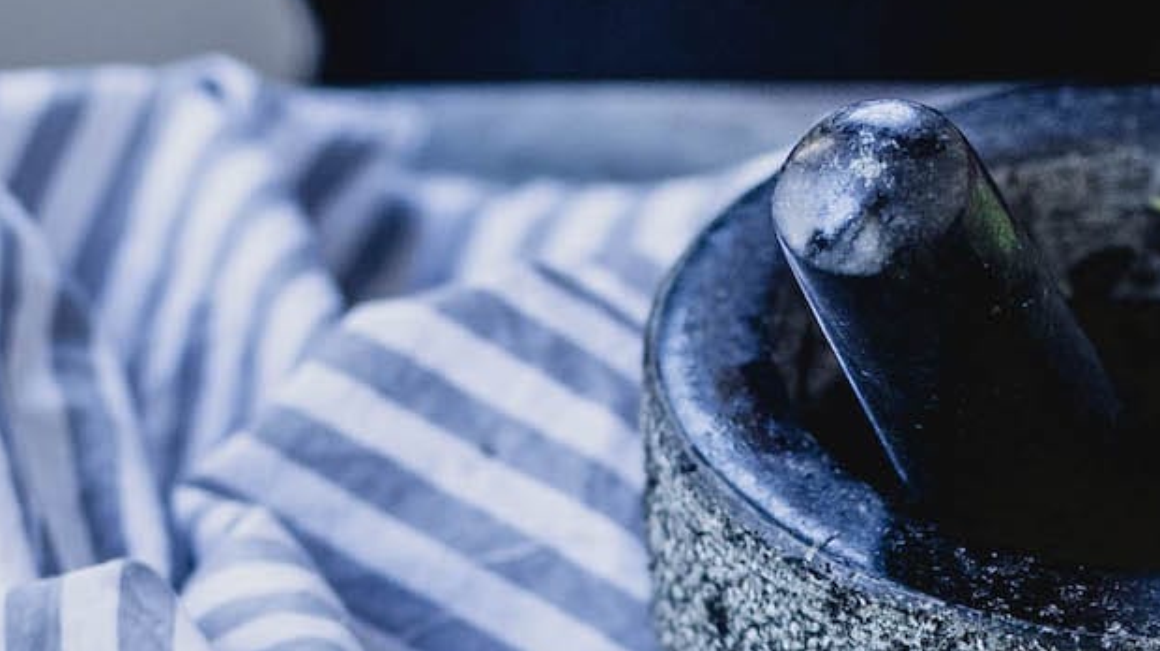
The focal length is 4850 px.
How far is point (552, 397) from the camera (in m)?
1.04
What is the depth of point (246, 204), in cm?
112.1
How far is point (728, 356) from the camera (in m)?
0.91
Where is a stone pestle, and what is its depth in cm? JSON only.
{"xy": [970, 347], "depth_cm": 85.3}
